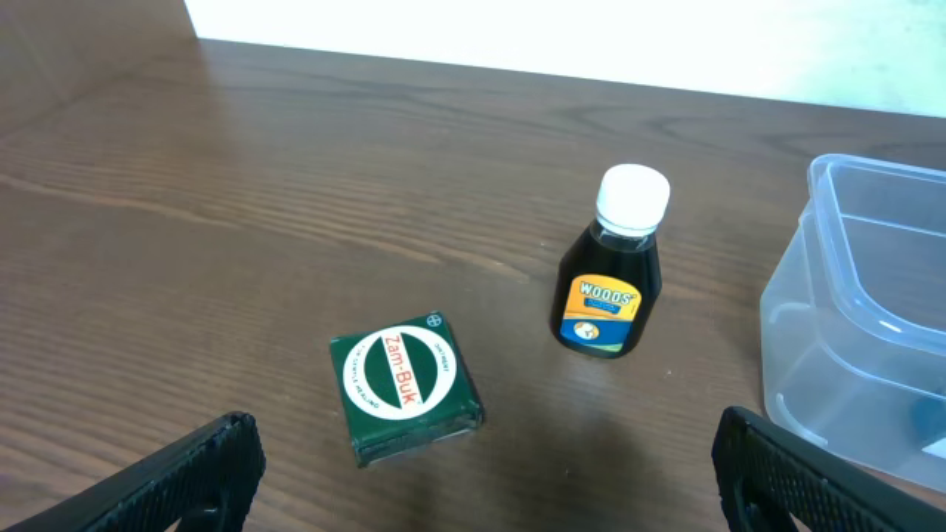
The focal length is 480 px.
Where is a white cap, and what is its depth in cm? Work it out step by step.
Pixel: (636, 186)
Edge pixels: (623, 235), (641, 166)
Apparent span = sqrt((641 - 623)^2 + (235 - 166)^2) = 71 px
Physical span: about 3.3 cm
Distance from the camera = focal length * physical span / apparent span = 480 * 3.3 / 71 = 22.3 cm
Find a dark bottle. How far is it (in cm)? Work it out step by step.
Pixel: (609, 268)
Edge pixels: (572, 245), (659, 274)
Apparent span = sqrt((659 - 572)^2 + (274 - 245)^2) = 92 px
Physical span: about 4.6 cm
Distance from the camera = focal length * physical span / apparent span = 480 * 4.6 / 92 = 24.0 cm
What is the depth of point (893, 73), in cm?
49.8
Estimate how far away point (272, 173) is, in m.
0.41
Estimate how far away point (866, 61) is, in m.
0.50
